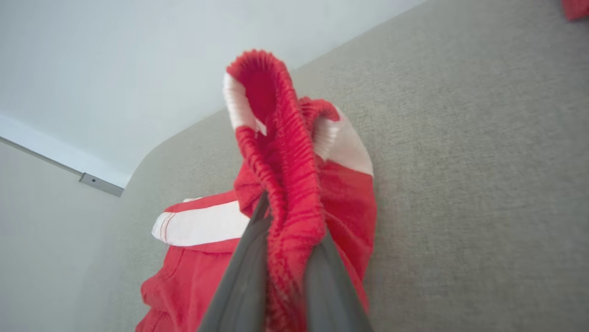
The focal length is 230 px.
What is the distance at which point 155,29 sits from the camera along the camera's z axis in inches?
17.87

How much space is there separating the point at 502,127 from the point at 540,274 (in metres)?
0.087

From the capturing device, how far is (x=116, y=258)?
405 millimetres

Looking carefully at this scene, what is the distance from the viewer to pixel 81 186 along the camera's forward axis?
0.927m

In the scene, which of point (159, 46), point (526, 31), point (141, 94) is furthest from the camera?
point (141, 94)

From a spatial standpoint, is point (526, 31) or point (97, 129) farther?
point (97, 129)

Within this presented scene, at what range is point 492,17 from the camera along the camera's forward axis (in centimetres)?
18.4

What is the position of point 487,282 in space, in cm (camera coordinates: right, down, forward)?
(9.7, 5.0, 10.9)

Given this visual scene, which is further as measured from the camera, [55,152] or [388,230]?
[55,152]

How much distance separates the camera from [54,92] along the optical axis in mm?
602

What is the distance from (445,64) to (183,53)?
1.686ft

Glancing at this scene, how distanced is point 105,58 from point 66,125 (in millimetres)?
364

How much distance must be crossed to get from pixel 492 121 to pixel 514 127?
0.042 feet

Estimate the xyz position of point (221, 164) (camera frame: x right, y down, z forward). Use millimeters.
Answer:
(-109, -27, 333)

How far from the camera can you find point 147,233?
0.371m

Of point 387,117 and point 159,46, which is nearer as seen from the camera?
point 387,117

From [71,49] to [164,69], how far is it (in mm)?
224

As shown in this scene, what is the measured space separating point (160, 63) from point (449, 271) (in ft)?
2.120

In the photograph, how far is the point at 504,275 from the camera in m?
0.107

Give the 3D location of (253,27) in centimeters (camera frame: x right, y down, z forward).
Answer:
(-8.1, -30.1, 43.4)

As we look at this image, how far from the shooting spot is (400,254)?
0.454ft

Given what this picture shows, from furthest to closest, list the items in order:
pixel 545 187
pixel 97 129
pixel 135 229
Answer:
pixel 97 129 → pixel 135 229 → pixel 545 187

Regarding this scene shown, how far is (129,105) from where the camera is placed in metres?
0.623
